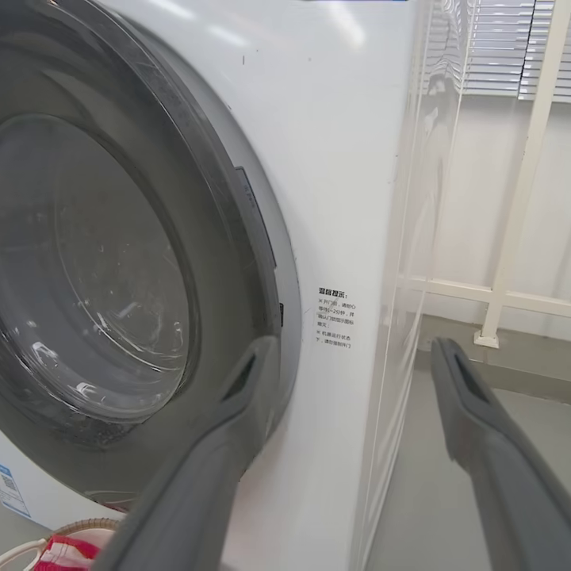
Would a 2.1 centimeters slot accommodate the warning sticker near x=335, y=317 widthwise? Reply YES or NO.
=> NO
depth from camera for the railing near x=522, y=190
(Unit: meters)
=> 0.950 meters
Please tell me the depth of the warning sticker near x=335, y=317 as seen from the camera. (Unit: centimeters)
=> 29.9 centimeters
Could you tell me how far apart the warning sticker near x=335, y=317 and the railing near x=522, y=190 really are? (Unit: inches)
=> 32.8 inches
